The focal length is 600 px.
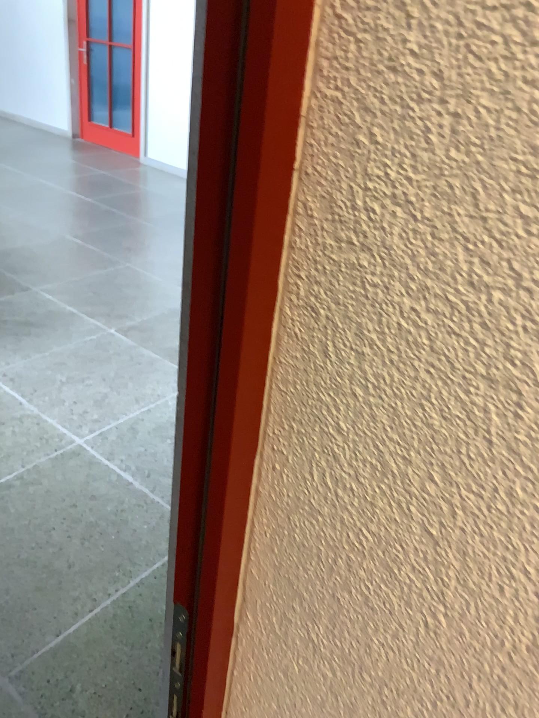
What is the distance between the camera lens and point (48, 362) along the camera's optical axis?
9.47 ft

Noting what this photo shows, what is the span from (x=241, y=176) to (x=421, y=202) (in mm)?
91

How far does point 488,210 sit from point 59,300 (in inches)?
137

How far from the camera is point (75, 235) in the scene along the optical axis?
4.42m

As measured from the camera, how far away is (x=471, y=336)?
29 centimetres

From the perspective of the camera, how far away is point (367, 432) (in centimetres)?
35

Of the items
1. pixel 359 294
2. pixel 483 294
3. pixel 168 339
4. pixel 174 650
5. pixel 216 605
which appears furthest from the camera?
pixel 168 339

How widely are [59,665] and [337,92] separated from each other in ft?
5.60

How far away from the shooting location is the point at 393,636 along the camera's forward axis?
15.2 inches

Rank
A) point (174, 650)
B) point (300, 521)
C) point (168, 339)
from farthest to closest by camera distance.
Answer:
point (168, 339), point (174, 650), point (300, 521)

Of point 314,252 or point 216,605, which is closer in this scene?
point 314,252

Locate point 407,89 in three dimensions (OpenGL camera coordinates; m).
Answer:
(0.06, 0.12, -0.27)

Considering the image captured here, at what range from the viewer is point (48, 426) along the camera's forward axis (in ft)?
8.05

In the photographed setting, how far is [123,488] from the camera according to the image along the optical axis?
219 cm

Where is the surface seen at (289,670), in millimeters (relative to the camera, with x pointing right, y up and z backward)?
(16, -251, -474)

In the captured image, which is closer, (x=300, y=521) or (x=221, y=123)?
(x=221, y=123)

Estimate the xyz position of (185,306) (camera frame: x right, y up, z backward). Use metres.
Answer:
(-0.06, 0.03, -0.41)

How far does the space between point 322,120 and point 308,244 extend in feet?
0.21

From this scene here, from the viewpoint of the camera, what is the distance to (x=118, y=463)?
7.55 ft

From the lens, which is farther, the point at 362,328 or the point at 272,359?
the point at 272,359

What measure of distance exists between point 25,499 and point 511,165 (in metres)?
2.15

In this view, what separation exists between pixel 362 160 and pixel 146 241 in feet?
14.2

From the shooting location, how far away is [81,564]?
187cm
